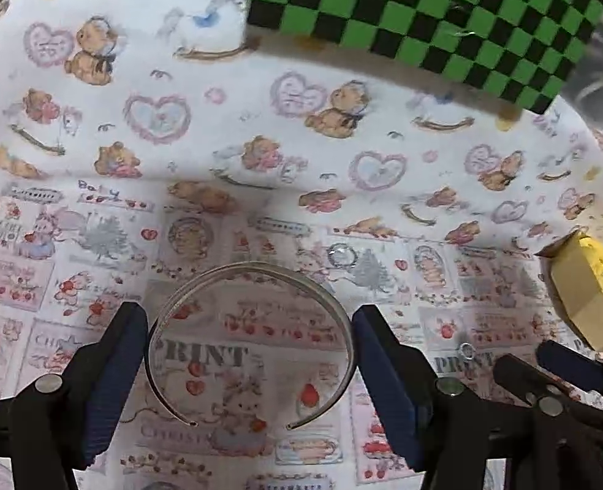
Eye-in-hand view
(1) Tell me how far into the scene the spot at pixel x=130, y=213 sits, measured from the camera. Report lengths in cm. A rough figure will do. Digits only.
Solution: 23
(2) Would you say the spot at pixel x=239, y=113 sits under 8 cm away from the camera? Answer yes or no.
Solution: No.
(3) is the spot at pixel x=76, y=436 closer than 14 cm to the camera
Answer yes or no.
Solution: Yes.
